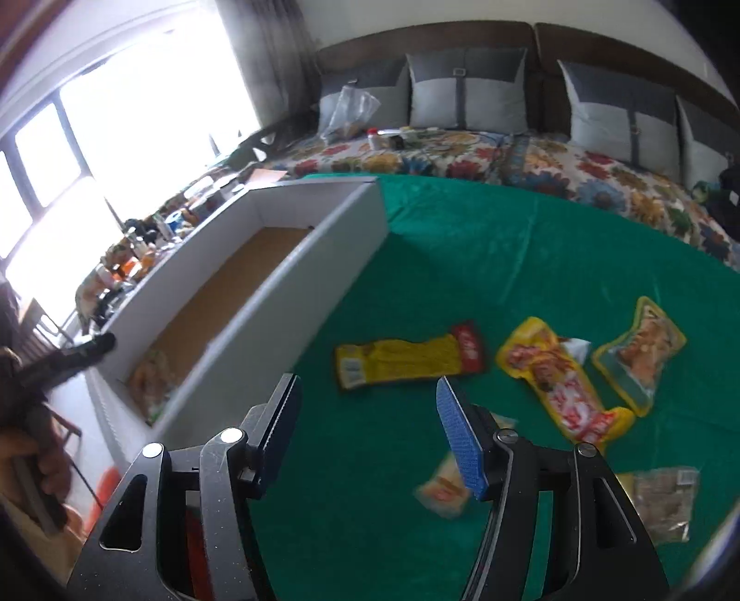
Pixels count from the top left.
distance camera the snack packs near (408, 360)
Answer in mm. 282
Guess how far point (485, 253) is from the lens. Answer in mm. 381
Where along the depth axis is point (421, 358), counting from the camera (mm)? 281
How far from the camera would you say the green cloth near (531, 260) is (mm)? 351
From the camera, how far is point (231, 309) (mm)? 433
what depth is point (510, 137) at
Answer in mm. 872
